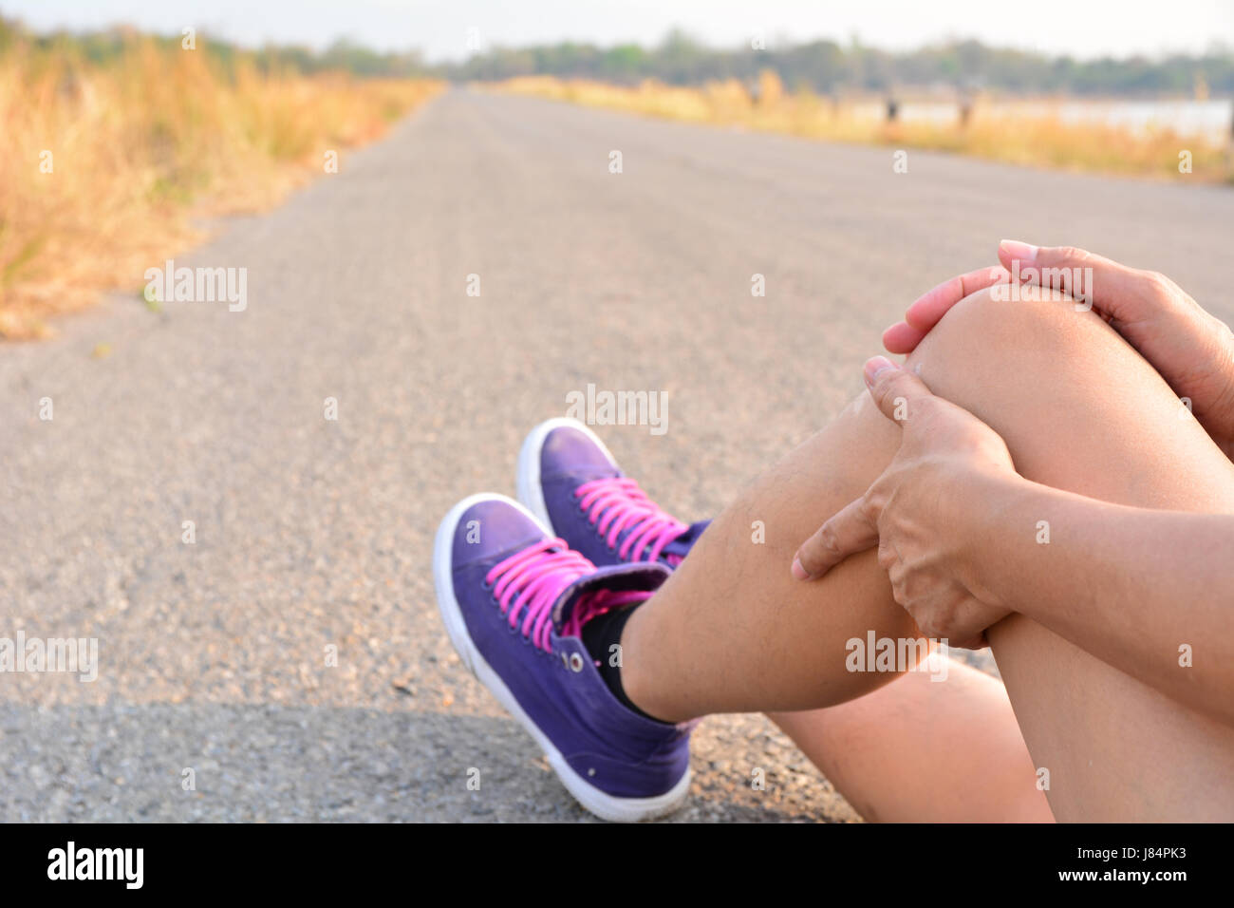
the black sock depth = 94.3 cm
depth reading for the purple sneaker at 550,657 = 96.3 cm
